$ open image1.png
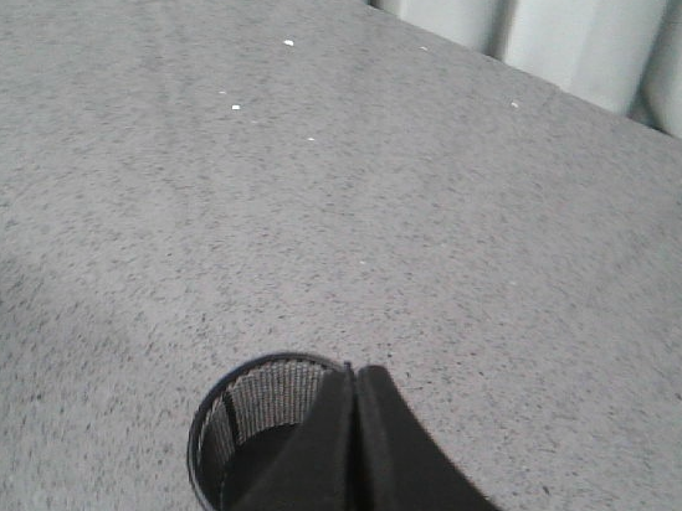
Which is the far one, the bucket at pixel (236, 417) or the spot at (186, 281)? The spot at (186, 281) is the farther one.
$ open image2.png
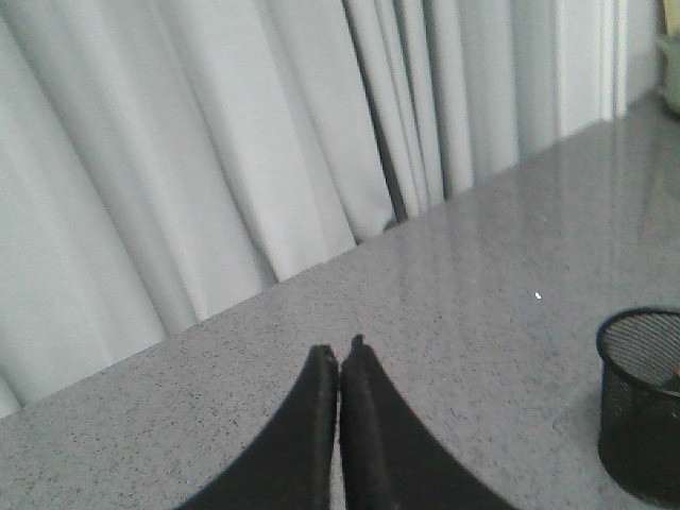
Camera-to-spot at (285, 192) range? It's 656 mm away.
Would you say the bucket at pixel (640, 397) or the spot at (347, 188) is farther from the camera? The spot at (347, 188) is further away.
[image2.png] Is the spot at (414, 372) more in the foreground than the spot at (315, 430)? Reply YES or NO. NO
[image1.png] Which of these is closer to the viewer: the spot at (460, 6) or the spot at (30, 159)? The spot at (30, 159), it seems.
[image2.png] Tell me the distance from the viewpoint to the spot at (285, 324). Close to 602 mm.
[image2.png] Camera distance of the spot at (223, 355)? Maybe 570 mm.
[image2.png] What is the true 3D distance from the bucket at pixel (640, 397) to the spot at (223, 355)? Roughly 399 mm.
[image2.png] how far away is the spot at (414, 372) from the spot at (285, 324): My estimate is 173 mm.
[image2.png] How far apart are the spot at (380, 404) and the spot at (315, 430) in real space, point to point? approx 13 mm
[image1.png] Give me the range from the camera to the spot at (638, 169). Looks like 528 mm.
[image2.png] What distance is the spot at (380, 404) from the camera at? 86 mm from the camera.
